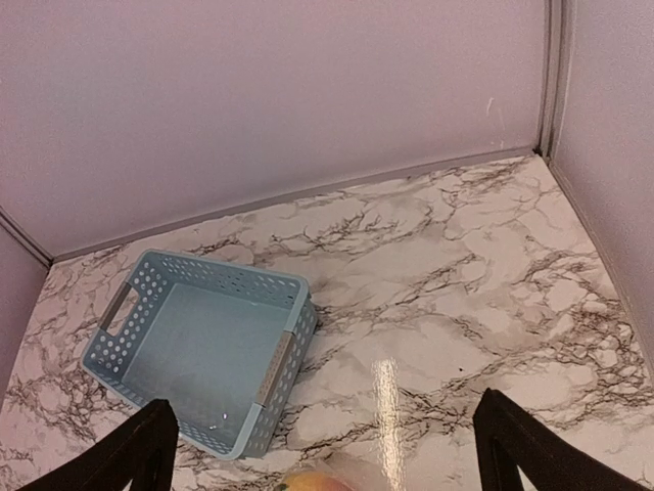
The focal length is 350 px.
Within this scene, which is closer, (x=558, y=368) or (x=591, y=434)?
(x=591, y=434)

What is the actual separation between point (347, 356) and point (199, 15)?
1.572 ft

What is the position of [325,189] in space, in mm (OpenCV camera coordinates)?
(11, -90, 597)

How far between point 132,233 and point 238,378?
478mm

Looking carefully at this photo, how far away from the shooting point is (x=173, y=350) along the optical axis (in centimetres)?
46.9

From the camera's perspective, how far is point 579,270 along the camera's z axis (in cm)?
36.9

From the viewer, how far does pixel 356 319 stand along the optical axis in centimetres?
42.7

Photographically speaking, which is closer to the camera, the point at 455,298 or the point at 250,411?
the point at 250,411

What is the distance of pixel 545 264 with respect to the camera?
0.392 m

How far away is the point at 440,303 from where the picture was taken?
407 millimetres

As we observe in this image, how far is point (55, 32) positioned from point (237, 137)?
35.9cm

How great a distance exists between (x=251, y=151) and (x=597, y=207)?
55.5 centimetres

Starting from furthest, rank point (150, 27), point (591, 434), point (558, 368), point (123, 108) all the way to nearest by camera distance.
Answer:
point (123, 108) → point (150, 27) → point (558, 368) → point (591, 434)

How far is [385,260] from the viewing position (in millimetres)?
470

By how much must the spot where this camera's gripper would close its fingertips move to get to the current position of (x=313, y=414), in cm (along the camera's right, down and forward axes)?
(-0.9, 14.2, 27.1)

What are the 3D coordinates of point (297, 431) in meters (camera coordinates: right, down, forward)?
(-0.024, 0.211, 0.357)

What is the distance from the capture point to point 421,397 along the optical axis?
34.4 centimetres

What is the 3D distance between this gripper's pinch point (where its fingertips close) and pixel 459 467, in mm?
293

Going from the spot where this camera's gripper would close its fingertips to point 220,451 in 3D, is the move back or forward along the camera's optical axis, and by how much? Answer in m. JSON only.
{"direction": "forward", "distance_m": 0.197}

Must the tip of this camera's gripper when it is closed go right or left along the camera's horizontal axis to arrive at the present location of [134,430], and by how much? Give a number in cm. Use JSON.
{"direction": "left", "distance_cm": 4.9}

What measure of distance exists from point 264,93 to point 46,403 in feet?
2.184

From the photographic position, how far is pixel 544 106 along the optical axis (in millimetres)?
471

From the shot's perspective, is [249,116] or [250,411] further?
[249,116]

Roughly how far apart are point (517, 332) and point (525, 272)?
85mm

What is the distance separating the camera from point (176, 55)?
0.430m

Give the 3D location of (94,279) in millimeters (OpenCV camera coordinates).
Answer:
(-473, 78, 637)

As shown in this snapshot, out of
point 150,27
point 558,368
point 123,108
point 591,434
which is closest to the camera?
point 591,434
